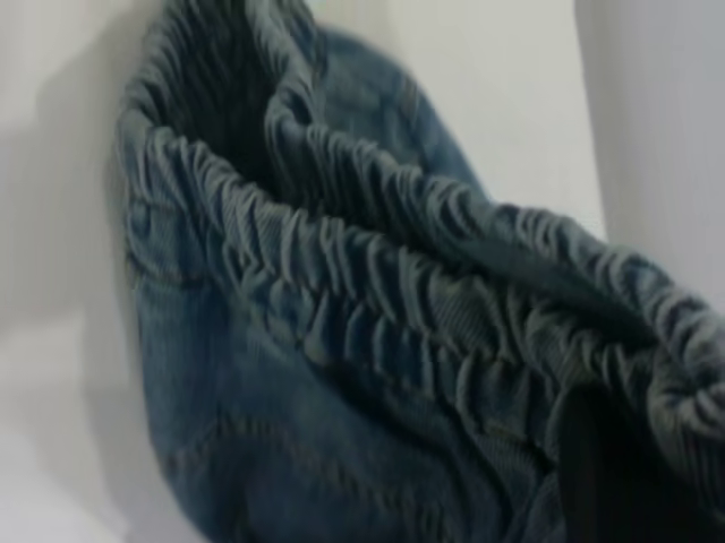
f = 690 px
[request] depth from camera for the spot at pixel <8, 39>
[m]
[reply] It's 0.263 metres away.
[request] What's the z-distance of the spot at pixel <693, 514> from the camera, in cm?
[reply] Close to 9.2 centimetres.
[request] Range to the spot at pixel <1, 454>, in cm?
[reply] 27.8 centimetres.
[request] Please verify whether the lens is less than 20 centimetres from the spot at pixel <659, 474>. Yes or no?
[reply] Yes
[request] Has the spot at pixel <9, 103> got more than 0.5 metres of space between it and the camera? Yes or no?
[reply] No
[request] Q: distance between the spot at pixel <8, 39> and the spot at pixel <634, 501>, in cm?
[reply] Looks like 27.0 centimetres.
